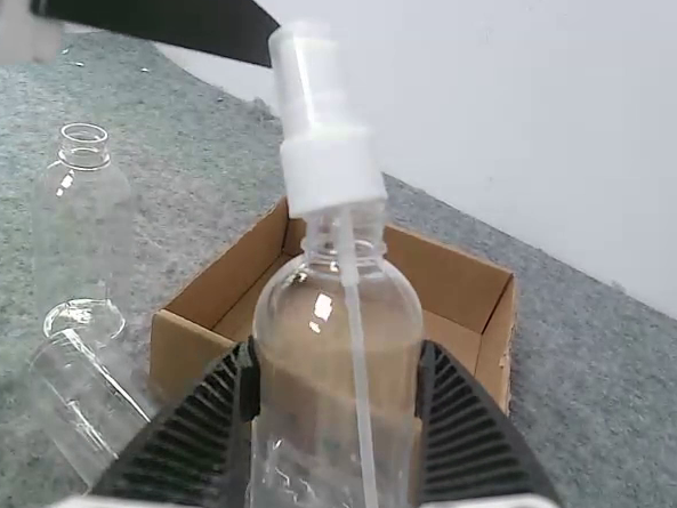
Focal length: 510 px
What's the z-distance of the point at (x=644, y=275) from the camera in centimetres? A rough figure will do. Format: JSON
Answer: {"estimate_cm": 48}
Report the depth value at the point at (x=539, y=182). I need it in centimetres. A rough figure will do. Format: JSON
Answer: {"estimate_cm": 49}
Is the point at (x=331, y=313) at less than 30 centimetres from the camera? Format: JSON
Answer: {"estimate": true}
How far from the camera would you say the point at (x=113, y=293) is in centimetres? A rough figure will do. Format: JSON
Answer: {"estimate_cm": 31}
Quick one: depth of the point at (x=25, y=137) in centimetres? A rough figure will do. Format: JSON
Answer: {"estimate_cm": 43}
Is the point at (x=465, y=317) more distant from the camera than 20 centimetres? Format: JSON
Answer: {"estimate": true}
